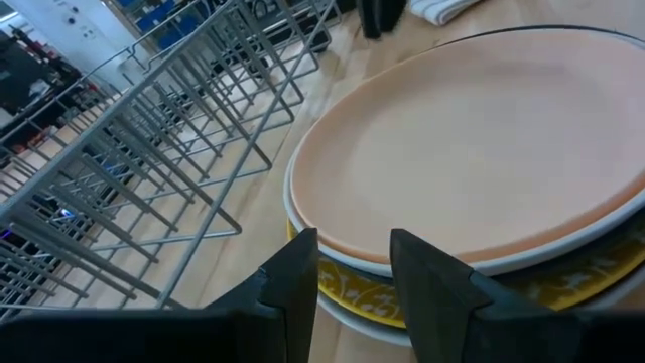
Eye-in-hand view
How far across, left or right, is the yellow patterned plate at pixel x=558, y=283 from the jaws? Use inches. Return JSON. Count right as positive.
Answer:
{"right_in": 3.1}
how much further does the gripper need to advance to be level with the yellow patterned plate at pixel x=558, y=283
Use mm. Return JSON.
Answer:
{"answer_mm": 7}
